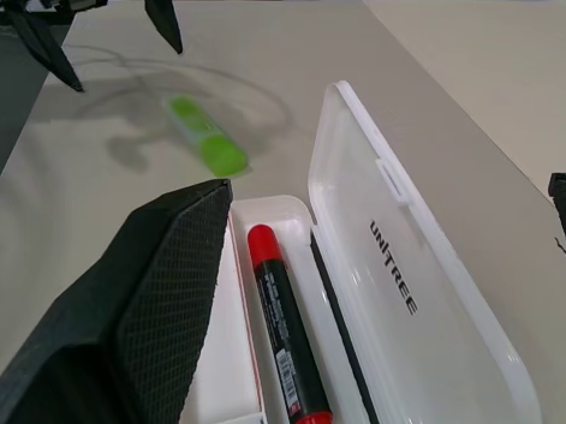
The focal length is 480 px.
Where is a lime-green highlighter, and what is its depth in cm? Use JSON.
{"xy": [222, 156], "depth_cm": 35.1}
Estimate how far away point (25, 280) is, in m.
0.247
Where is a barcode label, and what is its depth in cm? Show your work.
Position in the image: (281, 358)
Edges: (281, 349), (294, 412)
Apparent size = √((294 - 281)² + (412 - 349)²) = 64 px
Real size ≈ 2.6 cm
Depth = focal length × real size / apparent size = 480 × 2.6 / 64 = 19.5 cm
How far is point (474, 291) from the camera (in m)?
0.150
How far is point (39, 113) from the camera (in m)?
0.371
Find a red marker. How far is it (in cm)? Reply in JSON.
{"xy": [308, 410], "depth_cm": 18.4}
